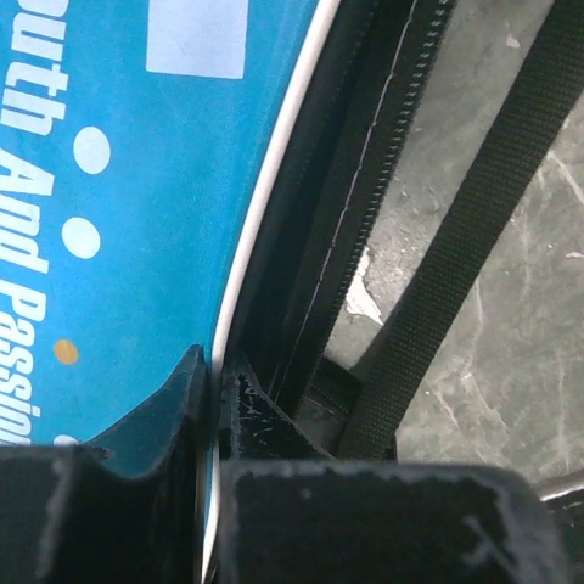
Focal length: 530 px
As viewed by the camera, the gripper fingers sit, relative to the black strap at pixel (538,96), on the left.
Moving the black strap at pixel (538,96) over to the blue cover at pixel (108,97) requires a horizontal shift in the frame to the left.
